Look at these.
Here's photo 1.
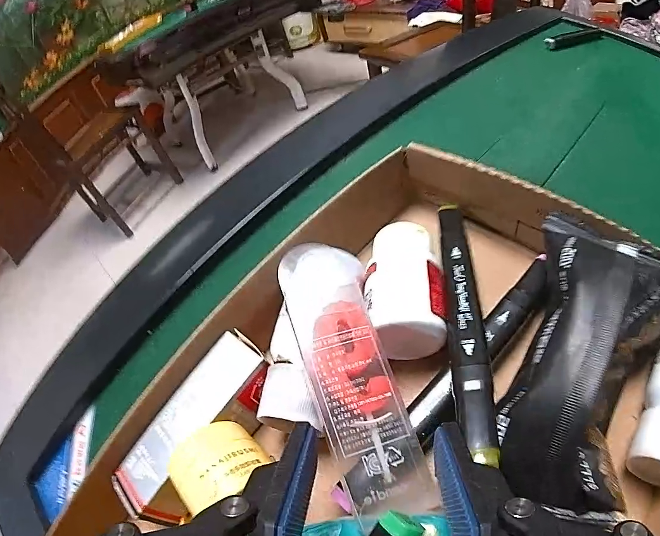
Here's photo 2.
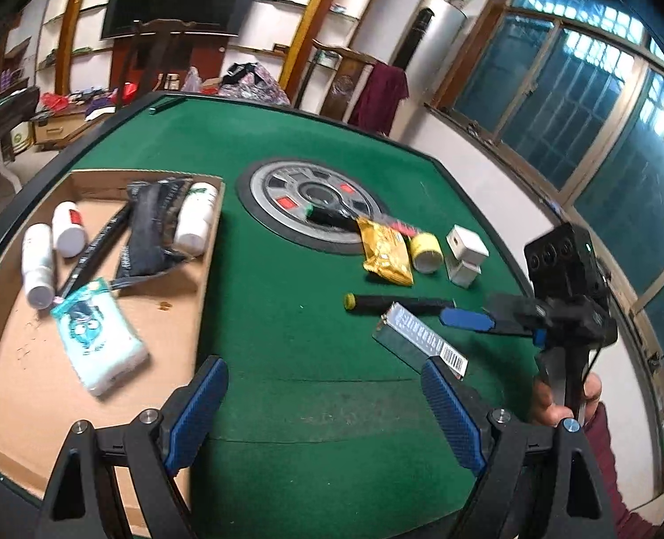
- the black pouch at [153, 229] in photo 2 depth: 7.2 inches
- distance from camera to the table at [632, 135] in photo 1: 9.2 inches
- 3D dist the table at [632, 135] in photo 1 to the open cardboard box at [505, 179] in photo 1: 7.3 inches
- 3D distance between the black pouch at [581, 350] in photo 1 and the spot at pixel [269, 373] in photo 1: 4.4 inches
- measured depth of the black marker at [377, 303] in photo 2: 10.3 inches
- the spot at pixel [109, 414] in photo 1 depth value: 7.7 inches
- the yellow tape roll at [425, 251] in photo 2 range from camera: 12.7 inches
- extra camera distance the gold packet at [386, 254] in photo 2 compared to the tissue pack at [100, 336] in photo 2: 6.8 inches
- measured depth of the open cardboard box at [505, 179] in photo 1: 6.7 inches
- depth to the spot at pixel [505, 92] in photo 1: 11.7 inches
